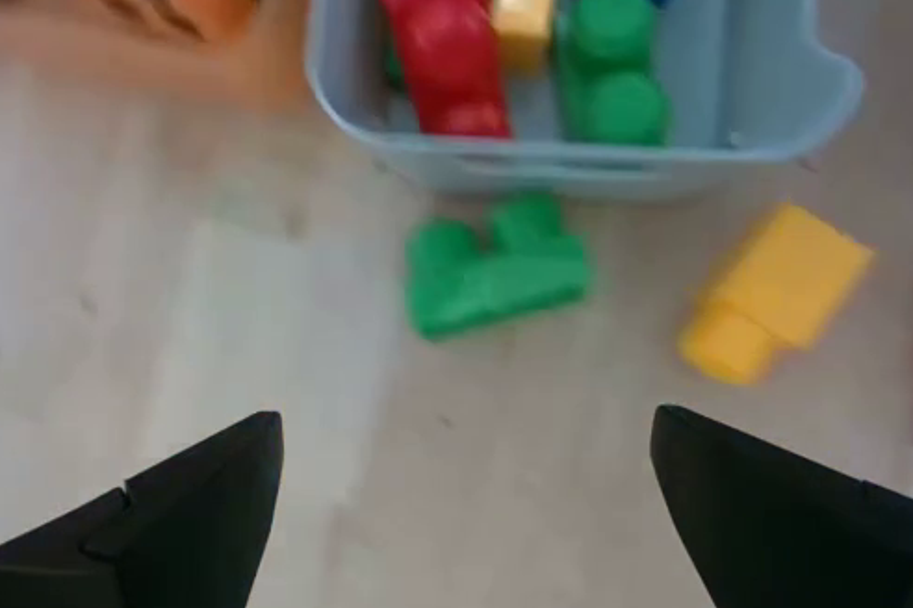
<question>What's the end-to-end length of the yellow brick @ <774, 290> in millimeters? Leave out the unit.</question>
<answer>59</answer>
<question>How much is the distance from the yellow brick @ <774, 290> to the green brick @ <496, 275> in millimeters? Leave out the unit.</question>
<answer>88</answer>
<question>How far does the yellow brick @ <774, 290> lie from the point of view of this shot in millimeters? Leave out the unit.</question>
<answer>189</answer>
